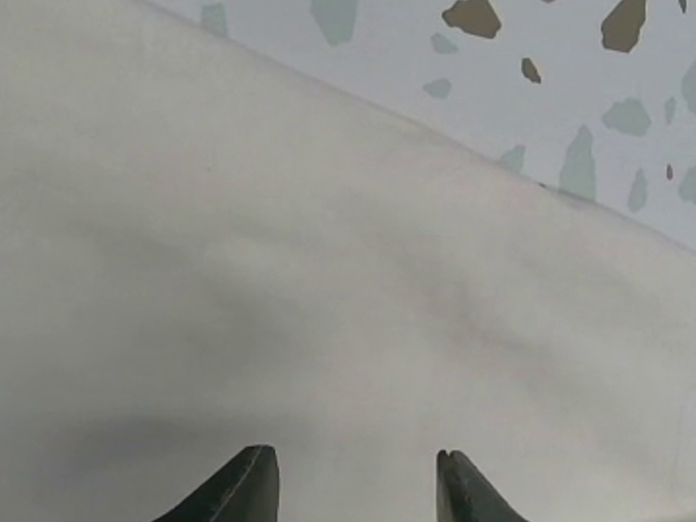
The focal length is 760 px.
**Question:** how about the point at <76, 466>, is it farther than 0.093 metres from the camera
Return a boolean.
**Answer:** true

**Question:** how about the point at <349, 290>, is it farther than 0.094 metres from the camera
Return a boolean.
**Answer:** true

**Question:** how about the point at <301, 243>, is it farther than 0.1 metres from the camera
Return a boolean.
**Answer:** true

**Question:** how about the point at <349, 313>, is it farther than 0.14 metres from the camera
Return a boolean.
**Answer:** true

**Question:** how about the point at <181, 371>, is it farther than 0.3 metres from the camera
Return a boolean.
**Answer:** false

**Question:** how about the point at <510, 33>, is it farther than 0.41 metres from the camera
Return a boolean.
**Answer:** false

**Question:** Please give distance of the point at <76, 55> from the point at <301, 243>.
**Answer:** around 0.065 metres

